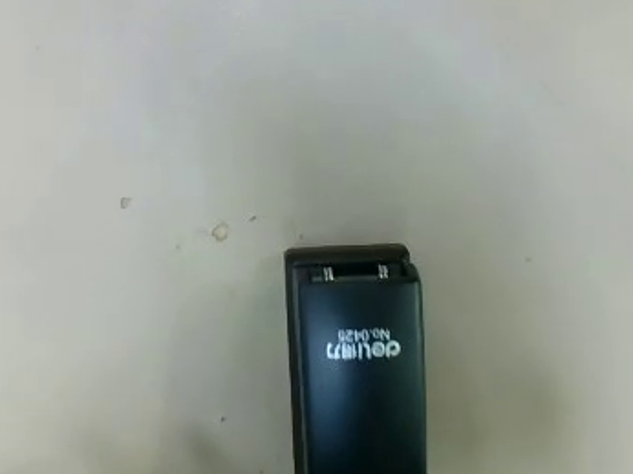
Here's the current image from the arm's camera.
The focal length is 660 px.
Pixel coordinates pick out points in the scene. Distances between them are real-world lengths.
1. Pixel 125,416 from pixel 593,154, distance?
153mm
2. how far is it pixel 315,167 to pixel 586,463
128mm
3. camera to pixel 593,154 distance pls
176mm
